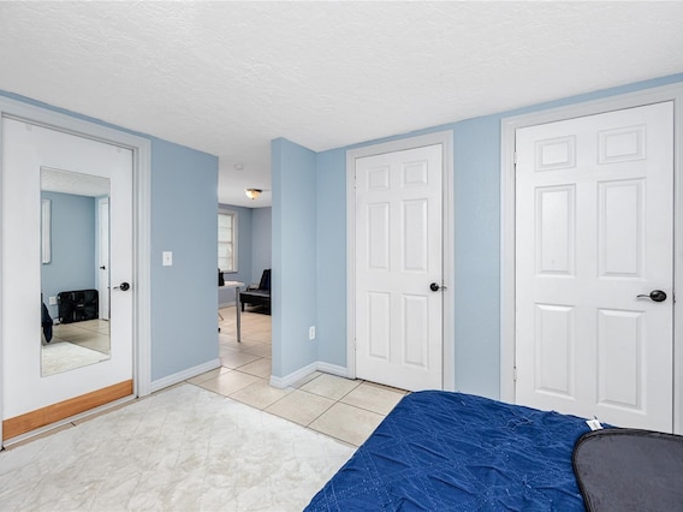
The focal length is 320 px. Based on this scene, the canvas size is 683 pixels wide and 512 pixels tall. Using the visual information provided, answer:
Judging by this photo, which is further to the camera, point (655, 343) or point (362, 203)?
point (362, 203)

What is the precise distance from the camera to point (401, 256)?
115 inches

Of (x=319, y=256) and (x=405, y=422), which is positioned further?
(x=319, y=256)

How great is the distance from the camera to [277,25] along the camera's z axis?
59.2 inches

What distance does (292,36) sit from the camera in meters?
1.58

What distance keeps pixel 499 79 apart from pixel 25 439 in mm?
3900

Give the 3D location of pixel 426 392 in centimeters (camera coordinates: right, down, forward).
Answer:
(43, 70, 162)

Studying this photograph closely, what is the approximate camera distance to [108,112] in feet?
7.82

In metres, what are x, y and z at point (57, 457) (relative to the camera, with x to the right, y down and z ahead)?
(-1.75, 1.24, 1.93)

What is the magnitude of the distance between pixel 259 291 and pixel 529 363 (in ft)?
16.0

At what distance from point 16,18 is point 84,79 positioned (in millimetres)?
514

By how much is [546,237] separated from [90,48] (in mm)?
3027

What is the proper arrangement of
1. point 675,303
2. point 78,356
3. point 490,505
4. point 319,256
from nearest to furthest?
1. point 490,505
2. point 675,303
3. point 78,356
4. point 319,256

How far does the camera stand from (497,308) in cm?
247

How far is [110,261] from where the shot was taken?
2.65 meters

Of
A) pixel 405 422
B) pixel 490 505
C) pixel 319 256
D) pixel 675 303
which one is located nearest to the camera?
pixel 490 505

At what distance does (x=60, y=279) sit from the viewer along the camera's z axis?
2376mm

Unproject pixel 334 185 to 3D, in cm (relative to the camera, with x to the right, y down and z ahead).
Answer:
(-7, -73, 328)

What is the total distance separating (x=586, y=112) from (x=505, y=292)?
1.35m

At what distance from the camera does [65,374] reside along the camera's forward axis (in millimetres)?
2363

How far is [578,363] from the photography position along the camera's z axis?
7.23 feet

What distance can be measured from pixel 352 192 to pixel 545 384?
223cm

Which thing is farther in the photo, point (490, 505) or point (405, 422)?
point (405, 422)
